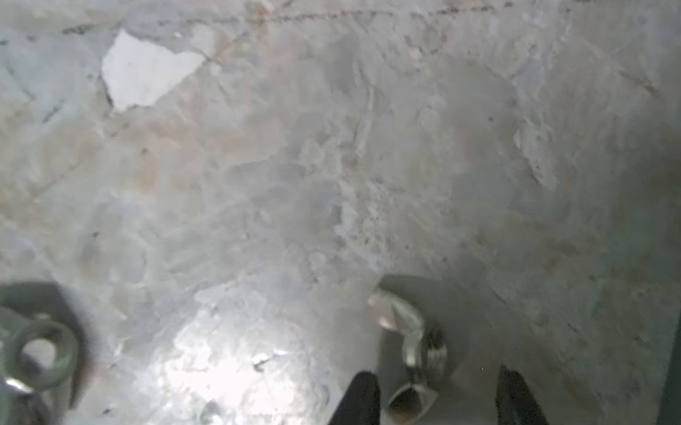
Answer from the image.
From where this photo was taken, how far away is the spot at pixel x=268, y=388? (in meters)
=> Approx. 0.114 meters
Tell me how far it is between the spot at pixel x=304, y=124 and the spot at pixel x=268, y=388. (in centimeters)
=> Approx. 5.7 centimeters
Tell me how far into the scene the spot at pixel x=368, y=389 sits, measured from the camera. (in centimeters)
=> Approx. 9.5 centimeters
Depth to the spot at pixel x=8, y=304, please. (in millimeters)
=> Approx. 117 millimeters
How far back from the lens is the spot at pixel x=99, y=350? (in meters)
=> Approx. 0.117 meters
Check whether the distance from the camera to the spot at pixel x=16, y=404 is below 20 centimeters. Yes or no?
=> Yes
